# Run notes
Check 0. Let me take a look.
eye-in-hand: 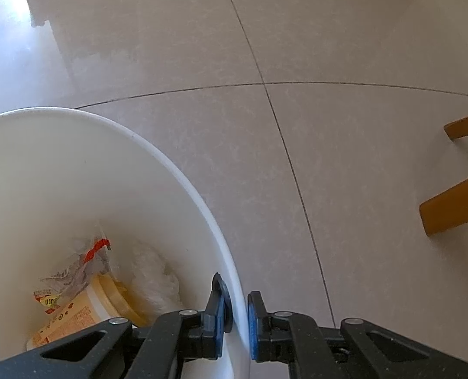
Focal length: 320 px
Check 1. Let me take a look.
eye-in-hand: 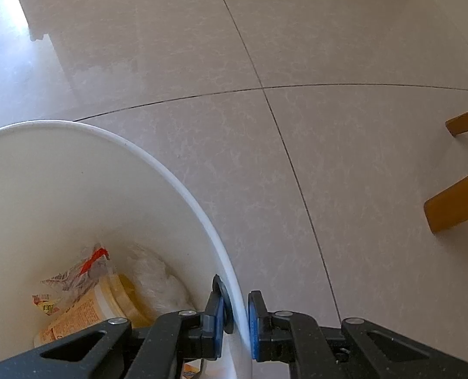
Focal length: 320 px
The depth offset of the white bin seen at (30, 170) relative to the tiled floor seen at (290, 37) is -43 cm.
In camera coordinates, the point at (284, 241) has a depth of 42 cm.
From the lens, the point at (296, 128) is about 50 cm away.
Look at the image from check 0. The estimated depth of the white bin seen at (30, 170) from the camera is 16 cm.
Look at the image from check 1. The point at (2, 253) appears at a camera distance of 19 cm.
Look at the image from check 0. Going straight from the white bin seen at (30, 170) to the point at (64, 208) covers 5 cm.
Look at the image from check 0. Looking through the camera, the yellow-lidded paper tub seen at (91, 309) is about 25 cm away.
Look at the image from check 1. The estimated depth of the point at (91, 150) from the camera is 16 cm.
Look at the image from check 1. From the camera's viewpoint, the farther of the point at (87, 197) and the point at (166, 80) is the point at (166, 80).
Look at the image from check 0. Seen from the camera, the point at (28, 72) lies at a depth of 47 cm.
